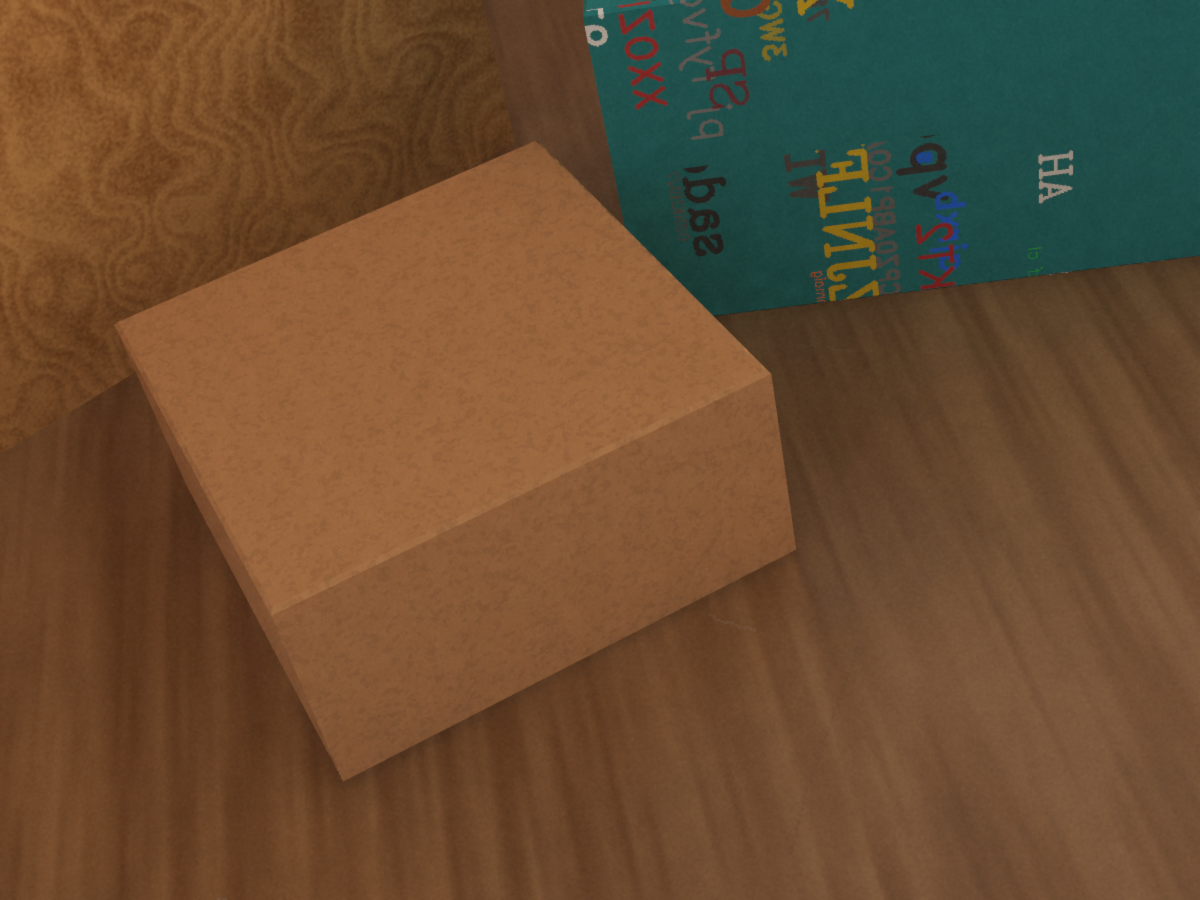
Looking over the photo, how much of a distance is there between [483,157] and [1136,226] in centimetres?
15.8

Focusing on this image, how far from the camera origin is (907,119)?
355mm

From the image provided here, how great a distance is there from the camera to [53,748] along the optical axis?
0.332m

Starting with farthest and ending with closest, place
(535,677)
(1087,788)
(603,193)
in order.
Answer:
(603,193), (535,677), (1087,788)

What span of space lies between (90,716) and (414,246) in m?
0.105

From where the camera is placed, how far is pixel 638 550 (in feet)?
1.037

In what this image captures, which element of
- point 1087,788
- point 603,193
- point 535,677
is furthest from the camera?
point 603,193

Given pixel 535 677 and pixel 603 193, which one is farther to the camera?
pixel 603 193

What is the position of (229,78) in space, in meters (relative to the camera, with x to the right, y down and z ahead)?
(-0.078, -0.079, 0.391)

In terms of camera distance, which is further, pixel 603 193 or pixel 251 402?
pixel 603 193

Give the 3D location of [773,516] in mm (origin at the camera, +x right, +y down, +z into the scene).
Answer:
(31, 12, 327)

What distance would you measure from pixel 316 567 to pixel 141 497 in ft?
0.331

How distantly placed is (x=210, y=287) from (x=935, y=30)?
144mm

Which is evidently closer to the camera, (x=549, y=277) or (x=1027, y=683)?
(x=1027, y=683)

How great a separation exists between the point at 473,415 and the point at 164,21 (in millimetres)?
123

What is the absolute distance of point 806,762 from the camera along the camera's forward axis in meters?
0.302

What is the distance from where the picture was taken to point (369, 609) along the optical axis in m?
0.295

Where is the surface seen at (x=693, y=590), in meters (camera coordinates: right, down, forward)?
(0.017, 0.025, 0.329)

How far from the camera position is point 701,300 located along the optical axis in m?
0.385

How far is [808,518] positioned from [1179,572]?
6.6cm

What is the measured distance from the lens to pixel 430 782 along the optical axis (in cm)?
31.2

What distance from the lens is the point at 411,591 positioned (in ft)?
0.973

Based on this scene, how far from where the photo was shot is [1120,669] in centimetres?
30.5
